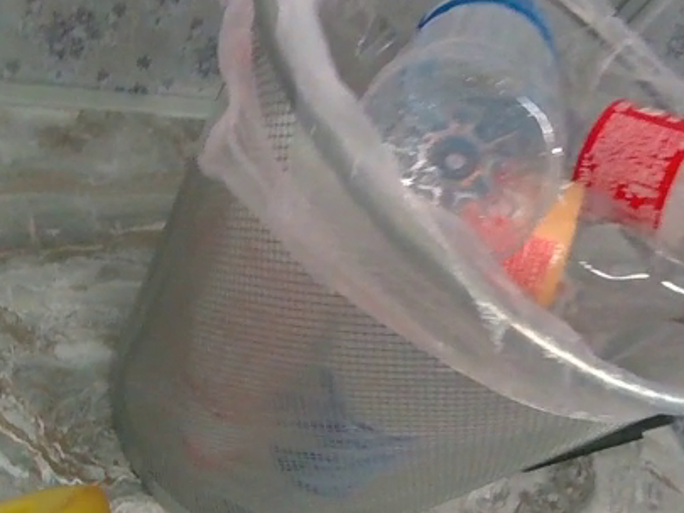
Could you check which is nearer to the camera, the bin seen at [296, 405] or pixel [267, 178]?
Answer: pixel [267, 178]
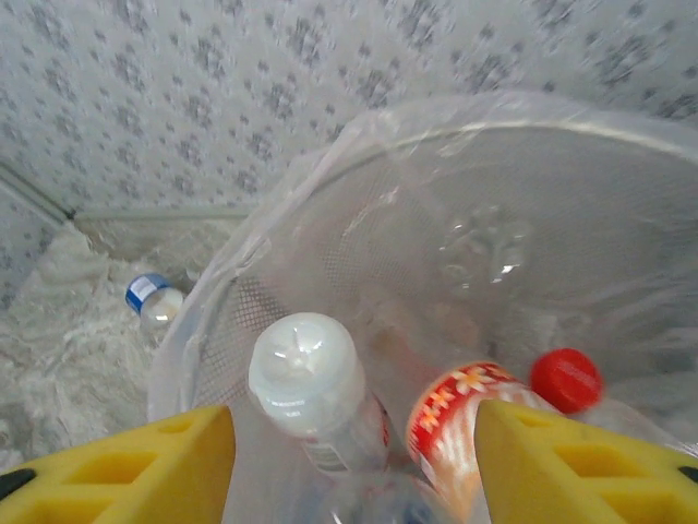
Could you check which is nearer to the camera, pixel [587, 42] or the red-labelled bottle seen at [459, 420]?
Answer: red-labelled bottle seen at [459, 420]
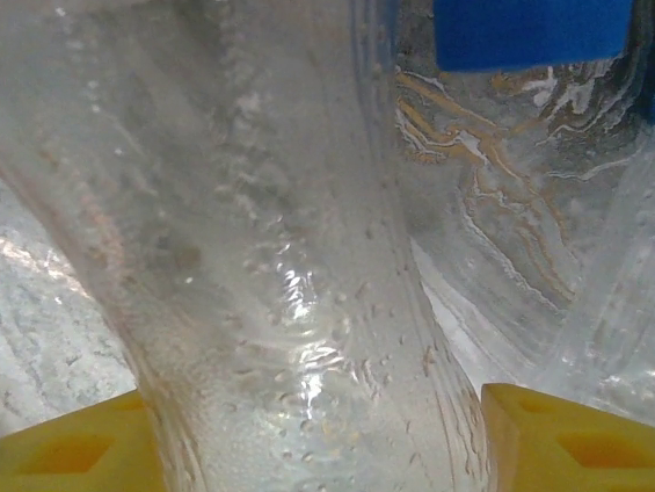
Could you check which is nearer to the camera, pixel [239, 109] or pixel [606, 246]?
Answer: pixel [239, 109]
